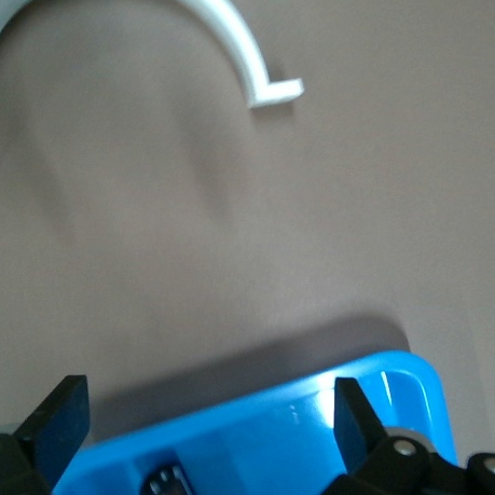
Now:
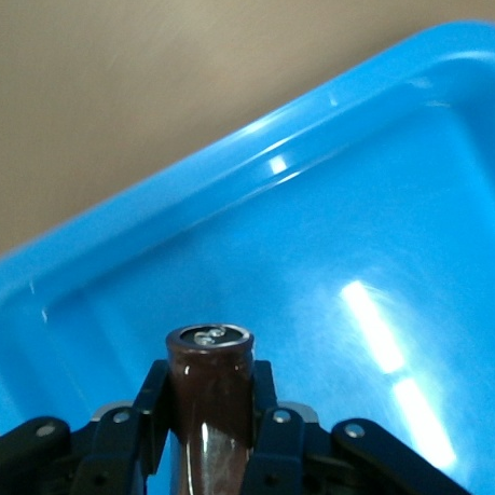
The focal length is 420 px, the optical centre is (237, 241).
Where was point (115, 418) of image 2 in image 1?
on the gripper
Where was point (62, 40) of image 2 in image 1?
[127, 285]
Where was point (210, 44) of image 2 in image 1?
[236, 305]
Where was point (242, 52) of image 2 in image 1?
[257, 313]
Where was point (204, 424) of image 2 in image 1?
out of view
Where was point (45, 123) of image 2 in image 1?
[106, 339]
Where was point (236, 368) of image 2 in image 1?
moved
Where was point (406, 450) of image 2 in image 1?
on the gripper
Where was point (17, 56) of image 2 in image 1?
[90, 291]
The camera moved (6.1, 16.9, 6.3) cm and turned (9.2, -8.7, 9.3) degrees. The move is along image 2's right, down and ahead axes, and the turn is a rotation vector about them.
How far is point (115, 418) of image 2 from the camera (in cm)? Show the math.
Same point in image 1: it moves with the camera, so can't triangulate
Depth: about 11.6 cm
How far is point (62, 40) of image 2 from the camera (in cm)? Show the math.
Same point in image 1: (127, 285)
Lens distortion: small
Corrected for the turn = (127, 285) rotated by (-9.2, 8.7, -9.3) degrees = (204, 365)
Shift in y = 365 - 40 = 325 px
Pixels from centre = 365 - 241 = 124 px
Depth = (focal length * move down - pixels from centre * move ahead) / shift = (420 * 16.9 - 124 * 6.3) / 325 = (7098 - 781.2) / 325 = 6316.8 / 325 = 19.4 cm
